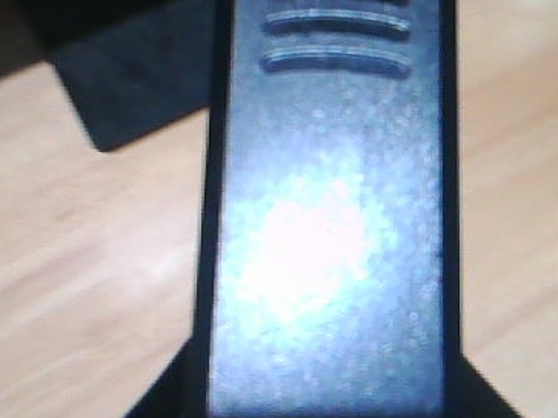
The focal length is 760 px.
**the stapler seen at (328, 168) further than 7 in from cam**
Nope.

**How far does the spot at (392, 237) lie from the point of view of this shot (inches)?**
3.4

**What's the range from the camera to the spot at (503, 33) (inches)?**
18.9

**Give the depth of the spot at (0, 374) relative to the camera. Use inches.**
15.5

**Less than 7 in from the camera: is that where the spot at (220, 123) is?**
Yep.

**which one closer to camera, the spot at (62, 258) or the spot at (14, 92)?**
spot at (62, 258)

